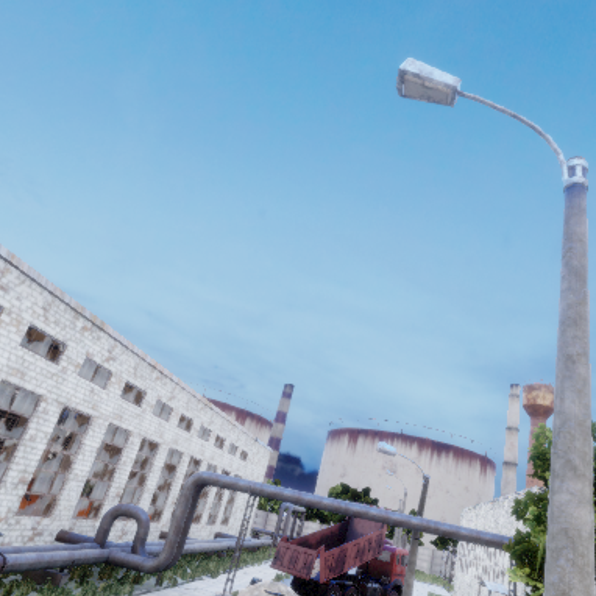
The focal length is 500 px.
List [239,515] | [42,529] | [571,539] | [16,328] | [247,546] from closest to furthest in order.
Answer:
[571,539], [16,328], [42,529], [247,546], [239,515]

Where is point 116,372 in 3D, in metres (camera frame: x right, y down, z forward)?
(-10.10, 4.25, 29.98)

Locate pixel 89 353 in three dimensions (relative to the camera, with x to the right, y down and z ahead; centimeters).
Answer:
(-1054, 289, 2737)

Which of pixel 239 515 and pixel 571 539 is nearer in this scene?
pixel 571 539

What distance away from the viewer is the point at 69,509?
28.0 metres

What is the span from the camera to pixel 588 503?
418 cm

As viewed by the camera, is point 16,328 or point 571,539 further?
point 16,328

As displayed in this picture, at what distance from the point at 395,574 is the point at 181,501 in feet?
52.5

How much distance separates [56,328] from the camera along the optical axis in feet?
81.2

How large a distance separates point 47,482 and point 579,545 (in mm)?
52967

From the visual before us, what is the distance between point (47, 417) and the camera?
25.2 metres

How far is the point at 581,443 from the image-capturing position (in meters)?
4.37

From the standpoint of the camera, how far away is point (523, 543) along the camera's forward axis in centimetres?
1617

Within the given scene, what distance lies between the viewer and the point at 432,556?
74035mm

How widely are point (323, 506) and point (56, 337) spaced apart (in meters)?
14.7

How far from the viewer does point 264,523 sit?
80.3 m

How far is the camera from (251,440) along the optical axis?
191ft

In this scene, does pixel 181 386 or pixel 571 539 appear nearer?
pixel 571 539

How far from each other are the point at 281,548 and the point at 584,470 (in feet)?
91.5

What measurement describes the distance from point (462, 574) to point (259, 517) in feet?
151

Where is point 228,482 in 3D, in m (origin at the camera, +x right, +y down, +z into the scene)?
(-3.07, 8.74, 24.17)

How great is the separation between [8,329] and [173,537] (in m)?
11.5

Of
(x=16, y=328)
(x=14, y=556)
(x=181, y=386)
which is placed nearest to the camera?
(x=14, y=556)
